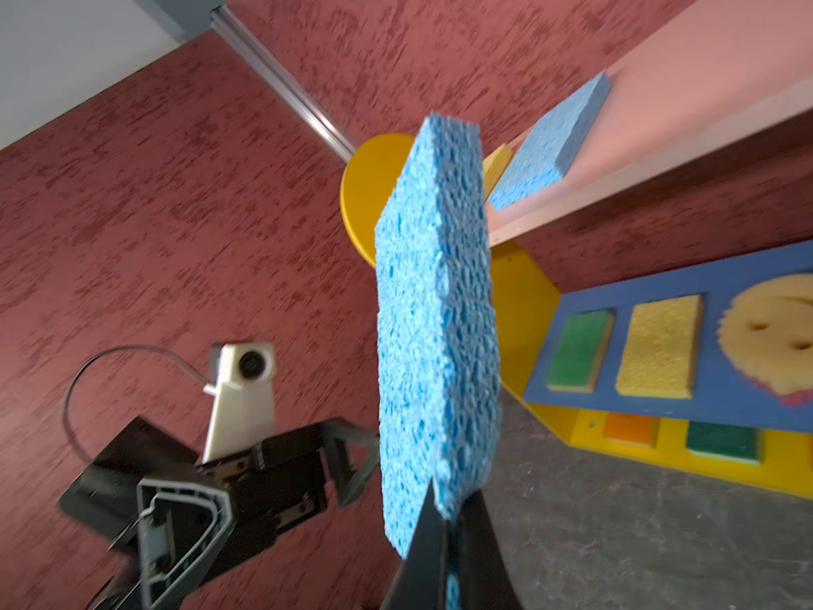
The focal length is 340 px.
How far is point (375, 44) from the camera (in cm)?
58.9
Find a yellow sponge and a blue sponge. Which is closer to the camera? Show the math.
Yellow sponge: at (657, 371), depth ≈ 37.6 cm
Blue sponge: at (542, 161), depth ≈ 25.9 cm
Compare the depths: 25.9 < 37.6
Closer to the camera: blue sponge
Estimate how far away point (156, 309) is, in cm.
60.1
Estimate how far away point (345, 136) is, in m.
0.812
